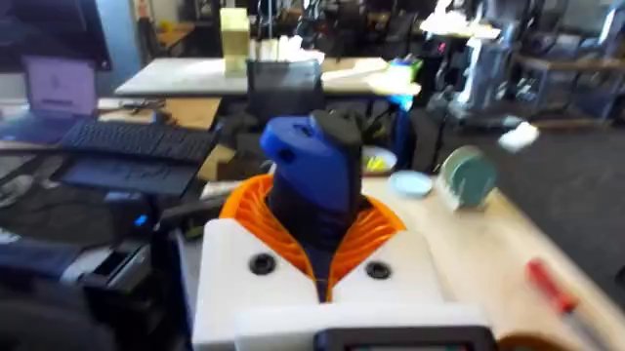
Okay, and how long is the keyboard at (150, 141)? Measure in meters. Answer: 0.438
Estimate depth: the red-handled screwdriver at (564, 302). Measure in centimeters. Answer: 59.4
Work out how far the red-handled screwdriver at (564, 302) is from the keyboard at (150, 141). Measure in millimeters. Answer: 1060
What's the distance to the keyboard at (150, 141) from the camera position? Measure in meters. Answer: 1.055
